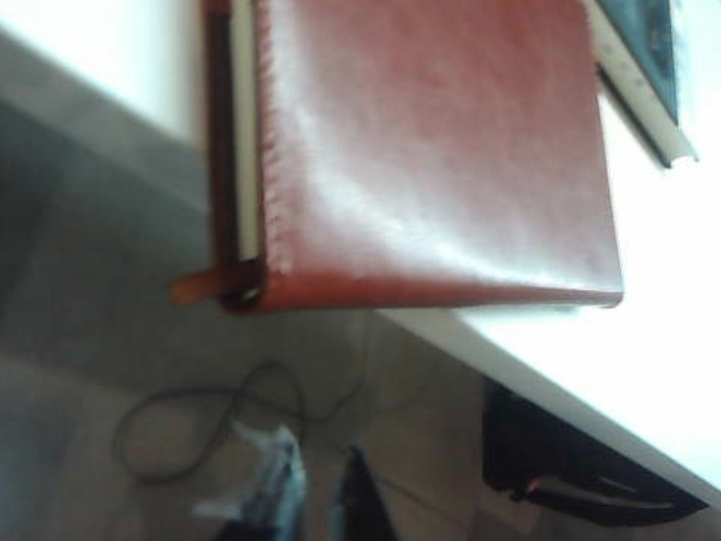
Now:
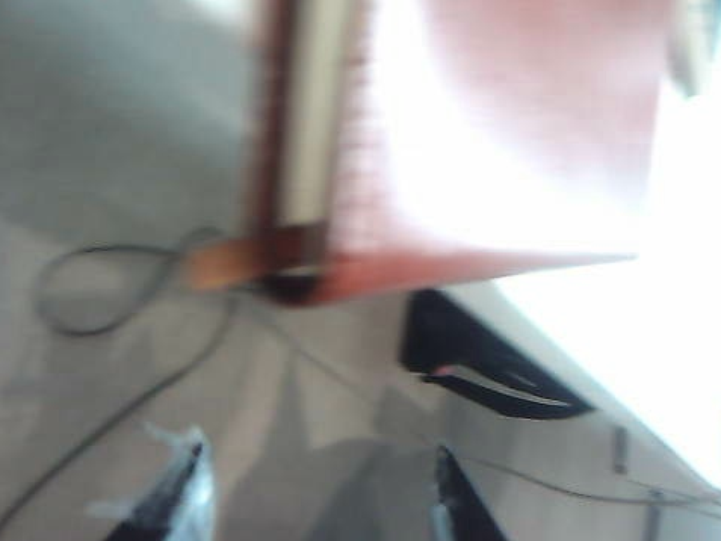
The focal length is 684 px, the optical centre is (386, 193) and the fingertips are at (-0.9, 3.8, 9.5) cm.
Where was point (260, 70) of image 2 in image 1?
[208, 164]
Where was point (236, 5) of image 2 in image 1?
[186, 129]
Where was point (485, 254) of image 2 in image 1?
[418, 276]
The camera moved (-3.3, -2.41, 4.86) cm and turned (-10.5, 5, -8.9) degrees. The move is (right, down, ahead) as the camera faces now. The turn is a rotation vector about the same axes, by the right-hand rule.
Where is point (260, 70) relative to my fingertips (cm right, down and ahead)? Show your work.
Same point in image 1: (208, 164)
Lens distortion: small
Corrected for the turn = (208, 164) rotated by (10.5, -5, 8.9) degrees = (154, 0)
Disparity in x = 154 - 260 = -106 px
Pixels from centre = 154 - 386 = -232 px
Depth = (focal length * move right - pixels from centre * move ahead) / disparity = (684 * (-3.3) - (-232) * 4.86) / (-106) = (-2257.2 - (-1127.52)) / (-106) = -1129.68 / (-106) = 10.7 cm
Right of the camera = (x - centre x) * depth / focal length = (260 - 386) * 10.7 / 684 = -2.0 cm
Down from the camera = (y - centre y) * depth / focal length = (70 - 193) * 10.7 / 684 = -1.9 cm
From the fingertips = (right, down, depth) - fingertips = (-2.0, -1.9, 10.7) - (-0.9, 3.8, 9.5) = (-1.1, -5.7, 1.2) cm
Is that point where the fingertips would close? no
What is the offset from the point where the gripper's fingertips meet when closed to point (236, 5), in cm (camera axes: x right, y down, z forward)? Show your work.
Same point in image 1: (186, 129)
Lens distortion: small
Corrected for the turn = (186, 129) rotated by (10.5, -5, 8.9) degrees = (133, -42)
Disparity in x = 133 - 236 = -103 px
Pixels from centre = 133 - 386 = -253 px
Depth = (focal length * move right - pixels from centre * move ahead) / disparity = (684 * (-3.3) - (-253) * 4.86) / (-103) = (-2257.2 - (-1229.58)) / (-103) = -1027.62 / (-103) = 10.0 cm
Right of the camera = (x - centre x) * depth / focal length = (236 - 386) * 10.0 / 684 = -2.2 cm
Down from the camera = (y - centre y) * depth / focal length = (5 - 193) * 10.0 / 684 = -2.7 cm
From the fingertips = (right, down, depth) - fingertips = (-2.2, -2.7, 10.0) - (-0.9, 3.8, 9.5) = (-1.3, -6.5, 0.5) cm
Is that point where the fingertips would close? no
